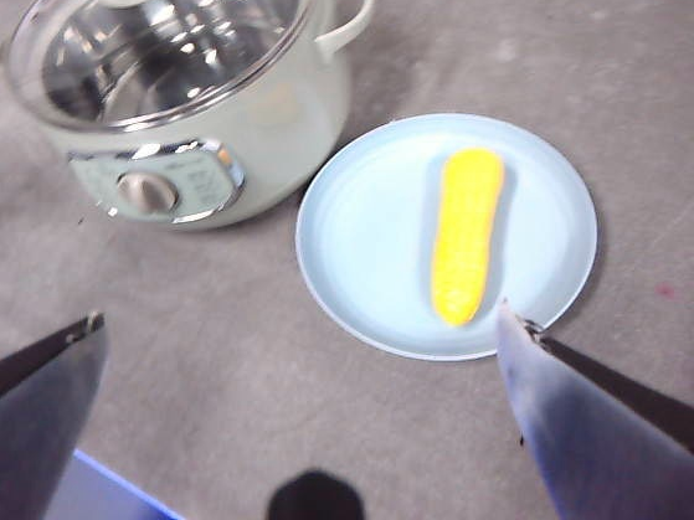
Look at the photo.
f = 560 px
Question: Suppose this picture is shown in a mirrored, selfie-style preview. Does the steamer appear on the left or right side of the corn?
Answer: right

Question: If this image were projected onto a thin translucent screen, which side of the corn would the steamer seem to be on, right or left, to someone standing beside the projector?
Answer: left

